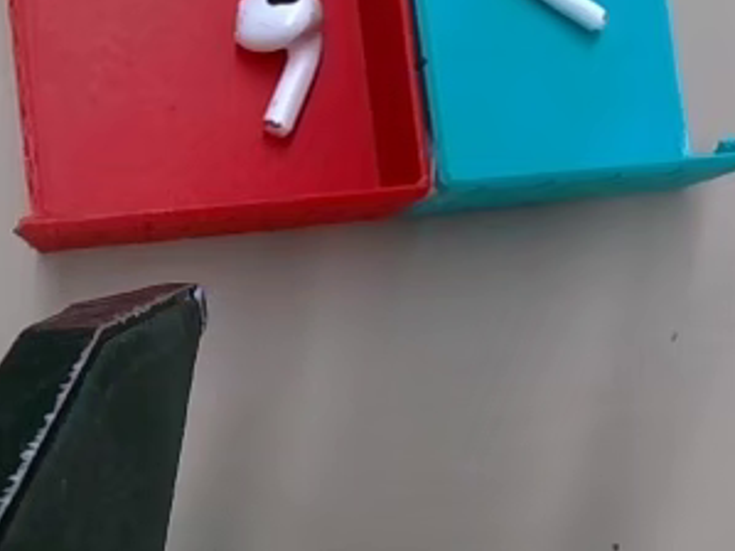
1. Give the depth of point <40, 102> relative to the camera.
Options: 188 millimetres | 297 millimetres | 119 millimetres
188 millimetres
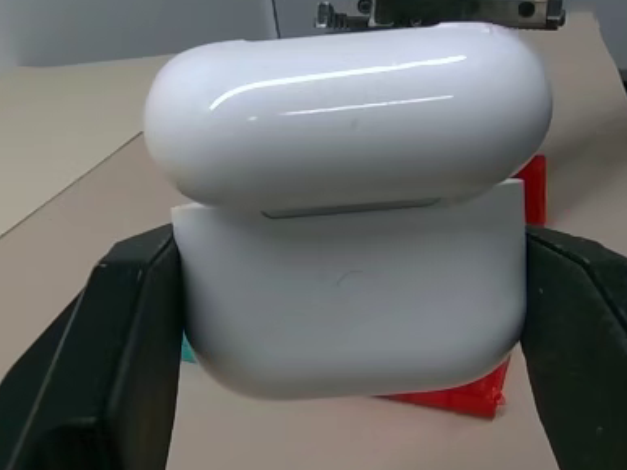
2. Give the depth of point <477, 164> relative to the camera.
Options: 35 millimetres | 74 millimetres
74 millimetres
